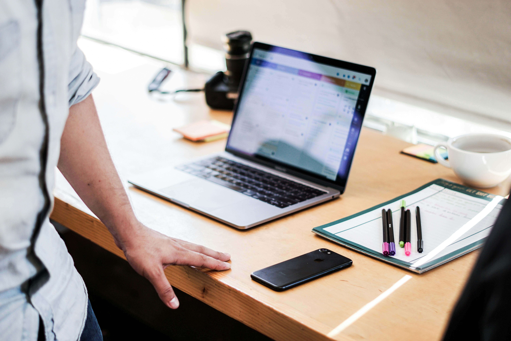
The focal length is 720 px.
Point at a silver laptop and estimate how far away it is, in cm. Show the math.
Position in the image: (276, 140)
Opposite edges: (194, 210), (368, 67)
Apparent size = √((368 - 194)² + (210 - 67)²) = 225 px
Real size ≈ 37.4 cm
Distance = focal length × real size / apparent size = 720 × 37.4 / 225 = 119.7 cm
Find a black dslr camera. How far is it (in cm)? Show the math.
Position in the image: (232, 75)
Opposite edges: (216, 108), (243, 30)
Apparent size = √((243 - 216)² + (108 - 30)²) = 83 px
Real size ≈ 18.2 cm
Distance = focal length × real size / apparent size = 720 × 18.2 / 83 = 157.9 cm
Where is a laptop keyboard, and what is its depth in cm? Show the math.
Position in the image: (252, 182)
Opposite edges: (177, 166), (325, 193)
Apparent size = √((325 - 177)² + (193 - 166)²) = 150 px
Real size ≈ 24.9 cm
Distance = focal length × real size / apparent size = 720 × 24.9 / 150 = 119.5 cm
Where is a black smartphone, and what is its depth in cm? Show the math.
Position in the image: (300, 269)
Opposite edges: (252, 279), (352, 260)
Apparent size = √((352 - 252)² + (279 - 260)²) = 102 px
Real size ≈ 13.6 cm
Distance = focal length × real size / apparent size = 720 × 13.6 / 102 = 96.0 cm
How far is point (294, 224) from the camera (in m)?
1.078
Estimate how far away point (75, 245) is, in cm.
169.2
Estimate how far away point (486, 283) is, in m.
0.645
